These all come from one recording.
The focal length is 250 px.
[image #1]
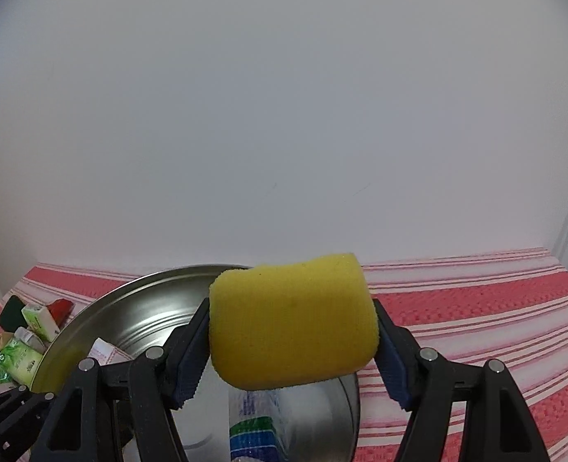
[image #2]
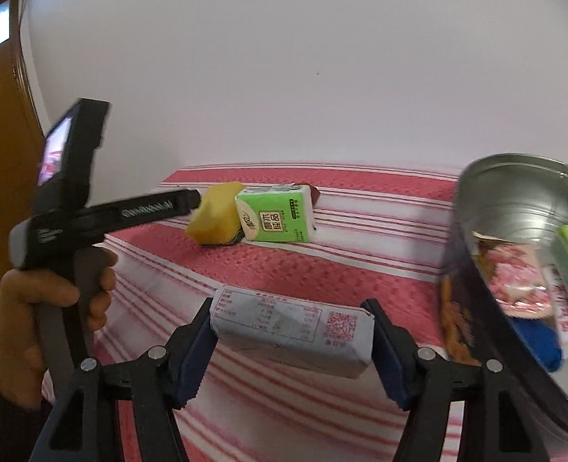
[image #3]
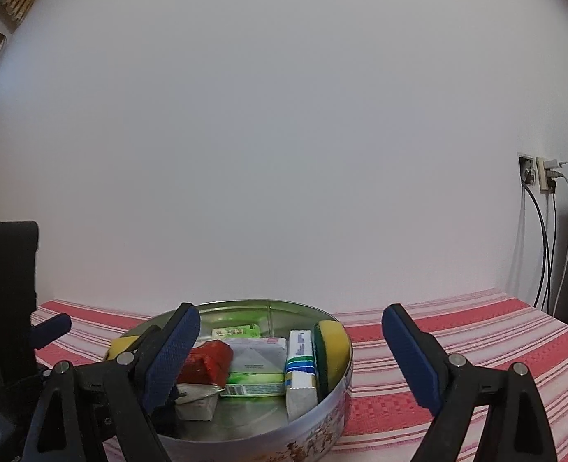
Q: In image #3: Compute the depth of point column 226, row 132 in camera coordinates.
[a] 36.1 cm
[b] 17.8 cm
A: a
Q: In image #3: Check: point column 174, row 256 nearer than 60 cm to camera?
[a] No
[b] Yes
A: b
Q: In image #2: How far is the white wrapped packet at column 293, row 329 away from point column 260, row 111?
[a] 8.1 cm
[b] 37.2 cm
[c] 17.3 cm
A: b
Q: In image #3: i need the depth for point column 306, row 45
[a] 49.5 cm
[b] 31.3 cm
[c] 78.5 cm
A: b
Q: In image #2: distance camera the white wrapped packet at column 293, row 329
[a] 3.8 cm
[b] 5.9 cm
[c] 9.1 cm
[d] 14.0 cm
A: c
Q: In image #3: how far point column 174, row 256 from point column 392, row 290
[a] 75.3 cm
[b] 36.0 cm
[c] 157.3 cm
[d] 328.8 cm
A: b
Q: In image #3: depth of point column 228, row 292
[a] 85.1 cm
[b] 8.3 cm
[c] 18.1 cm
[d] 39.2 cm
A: d
